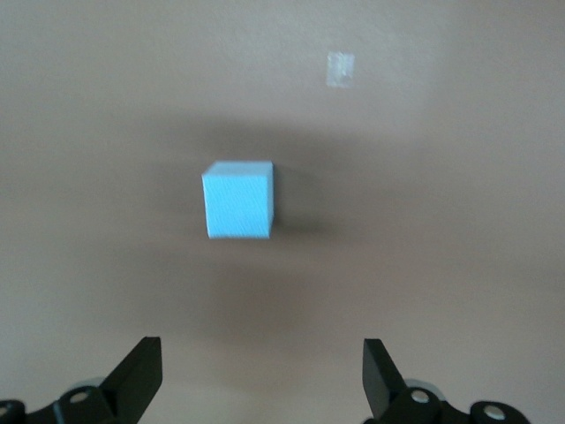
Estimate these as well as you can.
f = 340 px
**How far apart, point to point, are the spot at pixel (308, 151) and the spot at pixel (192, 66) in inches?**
5.6 inches

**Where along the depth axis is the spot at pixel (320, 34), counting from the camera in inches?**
12.6 inches

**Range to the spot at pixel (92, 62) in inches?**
13.2 inches

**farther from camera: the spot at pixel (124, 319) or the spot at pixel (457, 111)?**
The spot at pixel (124, 319)

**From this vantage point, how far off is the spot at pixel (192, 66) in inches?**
13.2 inches

